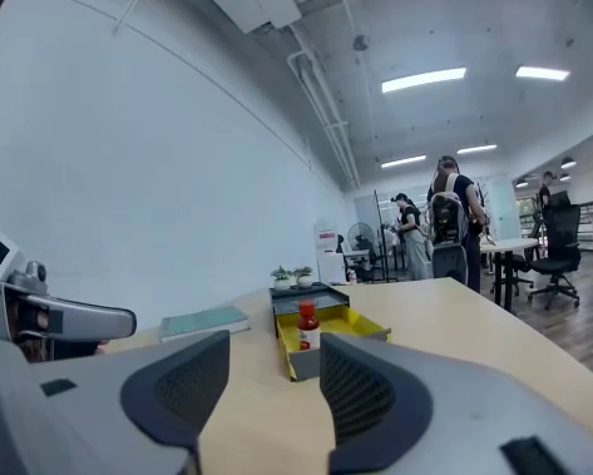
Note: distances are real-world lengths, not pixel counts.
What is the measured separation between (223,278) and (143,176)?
608 millimetres

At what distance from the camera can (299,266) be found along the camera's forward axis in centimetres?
184.3

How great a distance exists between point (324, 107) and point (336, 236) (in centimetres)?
182.3

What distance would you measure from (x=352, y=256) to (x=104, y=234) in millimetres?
3486

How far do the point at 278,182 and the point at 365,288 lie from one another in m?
1.270

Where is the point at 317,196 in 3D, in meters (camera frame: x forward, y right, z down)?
(2.989, 0.345, -0.660)

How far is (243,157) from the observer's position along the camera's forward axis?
1.259 meters

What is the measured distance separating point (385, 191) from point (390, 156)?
1.017 m

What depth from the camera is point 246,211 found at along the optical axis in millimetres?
1192

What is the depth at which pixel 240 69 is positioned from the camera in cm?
139.9

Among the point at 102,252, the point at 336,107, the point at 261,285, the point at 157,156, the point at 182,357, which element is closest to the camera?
the point at 182,357

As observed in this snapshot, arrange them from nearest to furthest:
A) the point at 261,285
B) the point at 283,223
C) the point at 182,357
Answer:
the point at 182,357
the point at 261,285
the point at 283,223

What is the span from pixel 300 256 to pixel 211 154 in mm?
1286

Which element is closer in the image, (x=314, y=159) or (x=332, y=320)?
(x=332, y=320)

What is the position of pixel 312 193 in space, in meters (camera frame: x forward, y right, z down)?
(2.765, 0.246, -0.648)

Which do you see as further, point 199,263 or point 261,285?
point 261,285

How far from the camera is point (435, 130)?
4.235m

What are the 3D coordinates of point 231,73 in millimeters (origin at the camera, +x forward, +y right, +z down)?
(1254, -515, -1415)

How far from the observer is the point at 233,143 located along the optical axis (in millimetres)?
1172

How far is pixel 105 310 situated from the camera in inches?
4.38

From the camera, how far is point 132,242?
0.514m

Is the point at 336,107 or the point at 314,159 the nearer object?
the point at 336,107

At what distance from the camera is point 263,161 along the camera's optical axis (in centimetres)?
153.6
